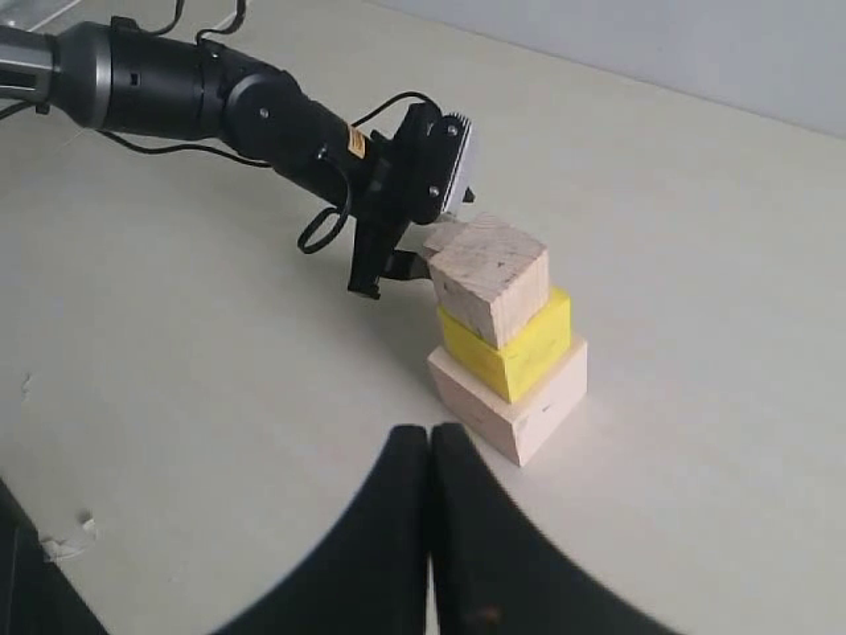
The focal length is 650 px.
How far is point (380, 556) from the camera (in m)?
0.076
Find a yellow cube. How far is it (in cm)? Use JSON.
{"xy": [512, 369], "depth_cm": 40.4}
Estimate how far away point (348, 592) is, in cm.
6.8
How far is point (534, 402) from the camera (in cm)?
43.9
